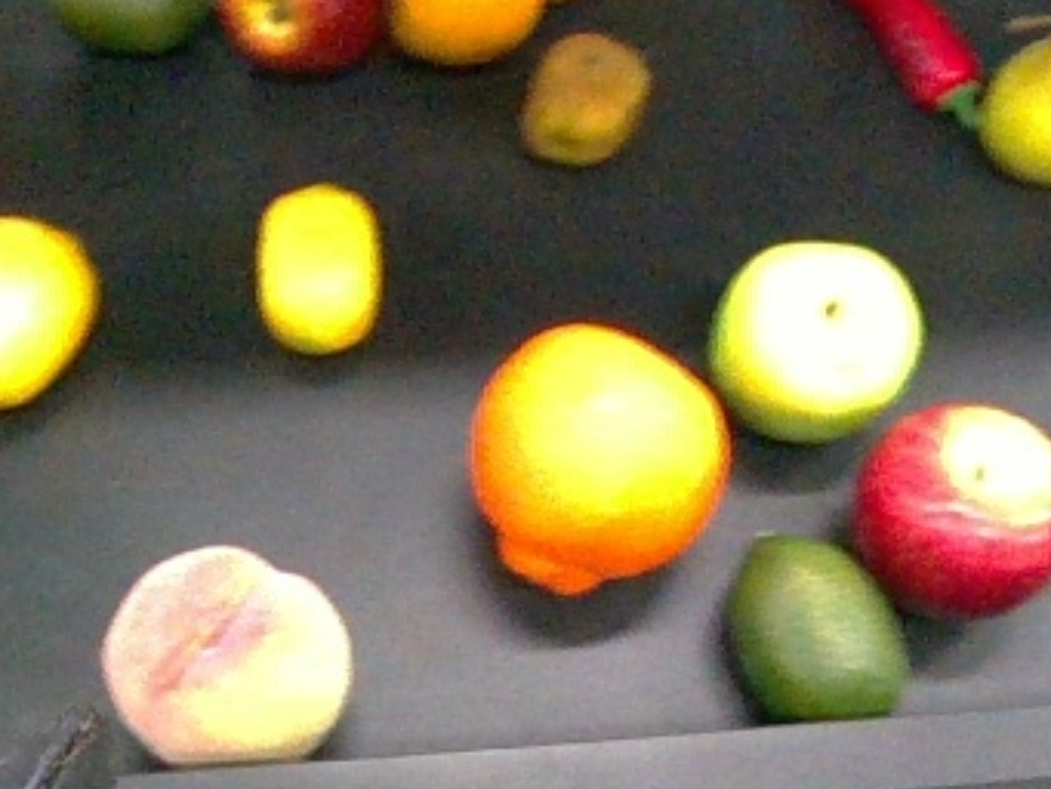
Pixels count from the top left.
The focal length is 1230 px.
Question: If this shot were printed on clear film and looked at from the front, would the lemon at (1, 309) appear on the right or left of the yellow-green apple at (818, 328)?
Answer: left

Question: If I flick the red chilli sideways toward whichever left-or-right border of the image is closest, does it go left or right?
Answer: right

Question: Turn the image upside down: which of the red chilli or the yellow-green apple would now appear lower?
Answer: the red chilli

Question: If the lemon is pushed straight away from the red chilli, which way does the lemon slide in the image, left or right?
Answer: left

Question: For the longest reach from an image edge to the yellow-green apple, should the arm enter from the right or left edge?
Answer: left

